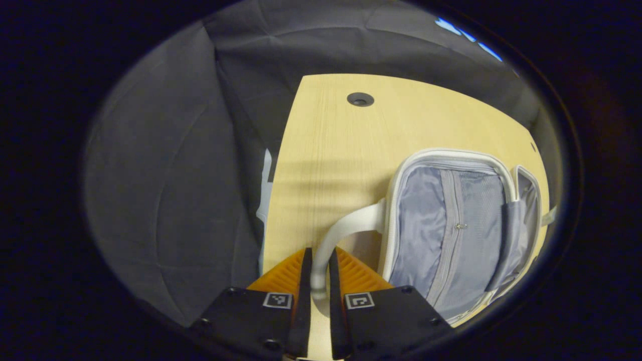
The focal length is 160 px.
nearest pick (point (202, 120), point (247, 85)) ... point (202, 120)
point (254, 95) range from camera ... 64.2 cm
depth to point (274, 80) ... 56.7 cm
